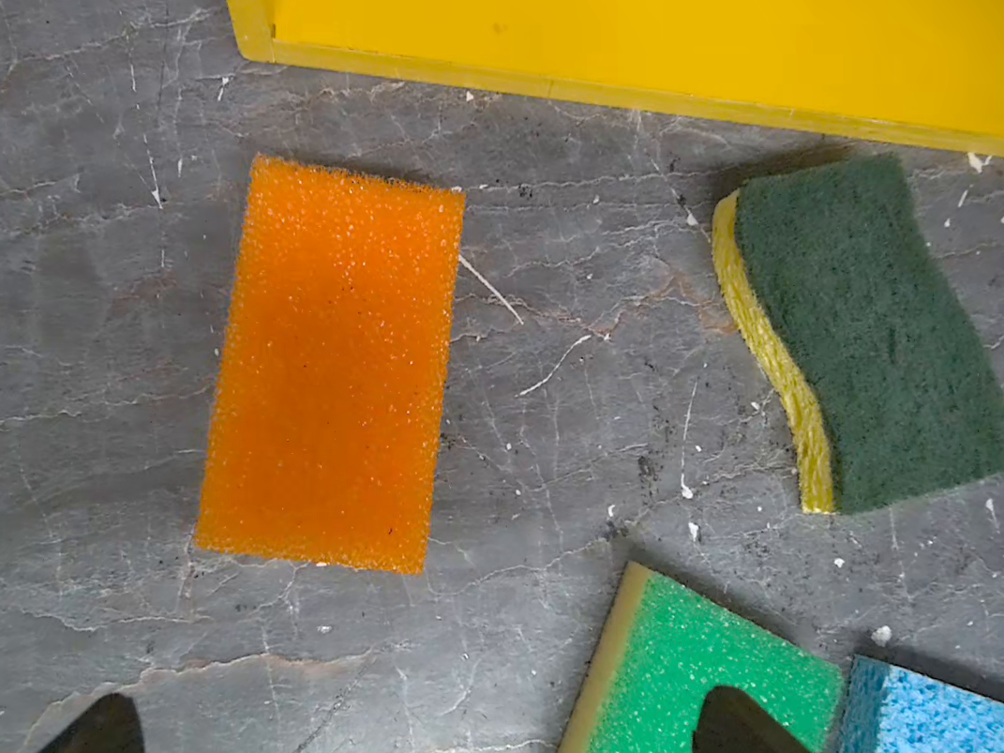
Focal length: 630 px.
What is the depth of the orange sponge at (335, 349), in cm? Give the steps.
True size ≈ 11.3 cm
Edge pixels: (308, 561), (359, 174)
Size in the image = √((359 - 308)² + (561 - 174)²) = 390 px
Depth = focal length × true size / size in the image = 630 × 11.3 / 390 = 18.3 cm
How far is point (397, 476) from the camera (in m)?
0.19
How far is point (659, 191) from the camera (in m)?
0.24
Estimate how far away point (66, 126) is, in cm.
21.5
